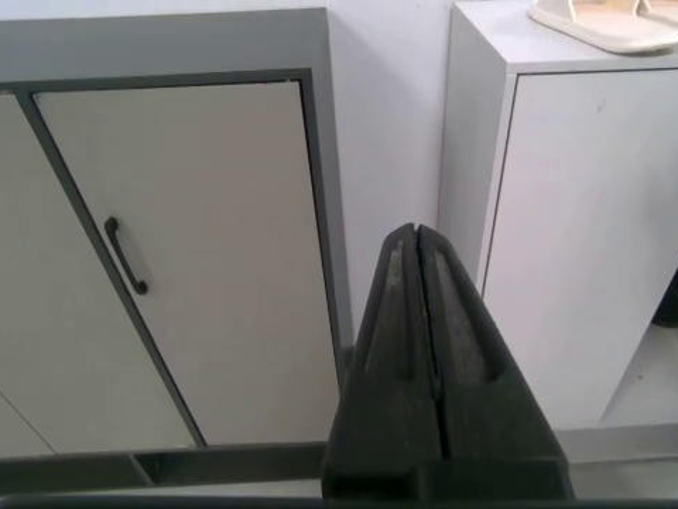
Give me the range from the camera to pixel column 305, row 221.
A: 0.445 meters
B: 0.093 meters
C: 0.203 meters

A

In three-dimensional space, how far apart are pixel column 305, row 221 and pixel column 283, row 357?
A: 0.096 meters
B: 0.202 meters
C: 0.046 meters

B

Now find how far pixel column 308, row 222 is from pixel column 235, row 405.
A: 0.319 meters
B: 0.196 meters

A

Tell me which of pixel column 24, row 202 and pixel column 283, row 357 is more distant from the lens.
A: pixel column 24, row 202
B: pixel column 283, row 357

B

